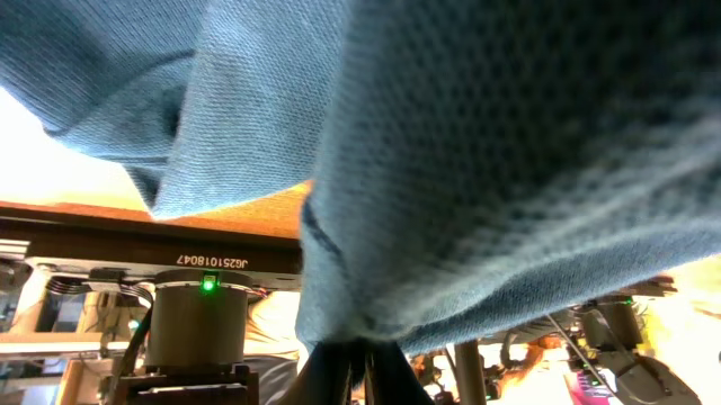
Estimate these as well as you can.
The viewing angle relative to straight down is 66 degrees.
